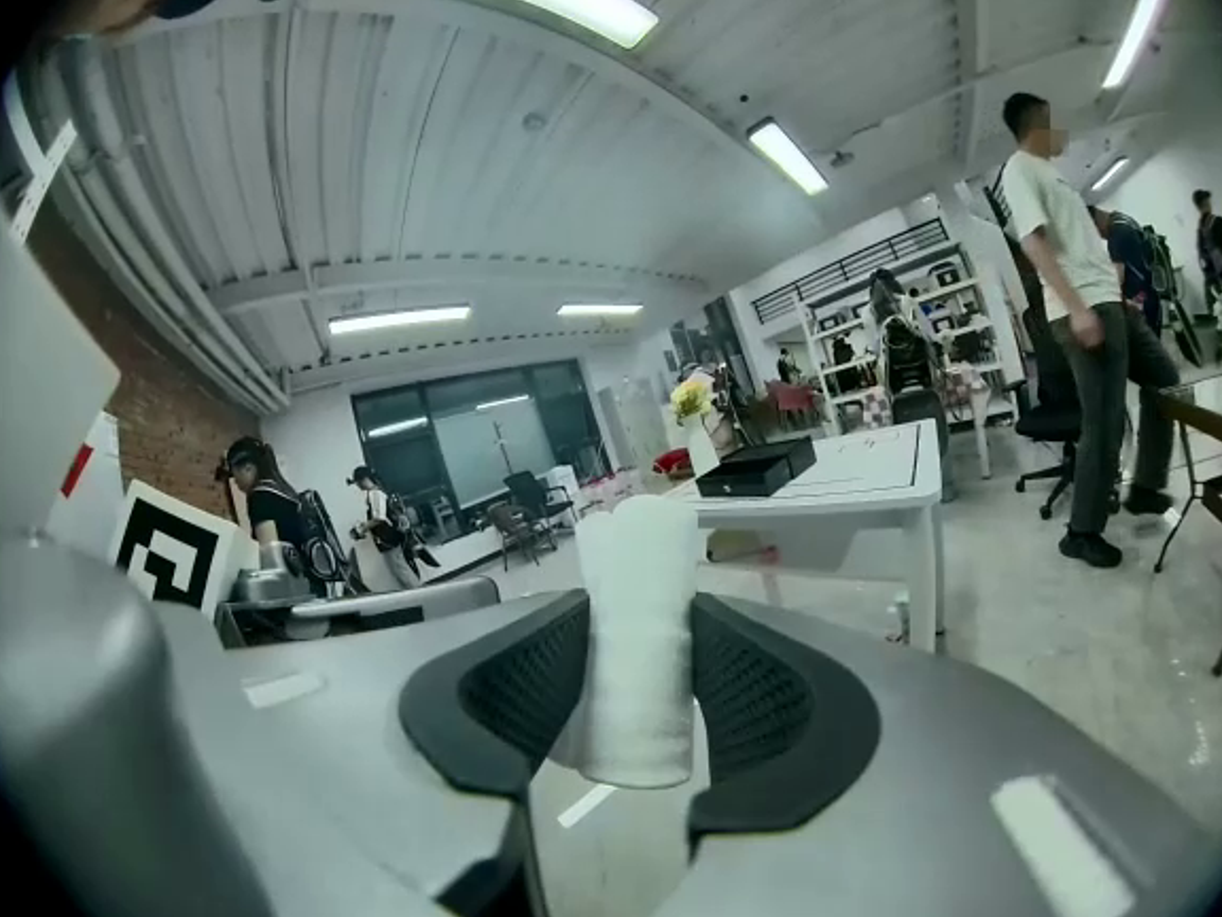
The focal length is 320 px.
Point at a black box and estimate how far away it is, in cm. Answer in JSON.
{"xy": [754, 478], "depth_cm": 74.2}
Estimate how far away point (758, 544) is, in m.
0.88
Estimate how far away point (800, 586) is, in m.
1.51
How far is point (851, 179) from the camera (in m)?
2.50
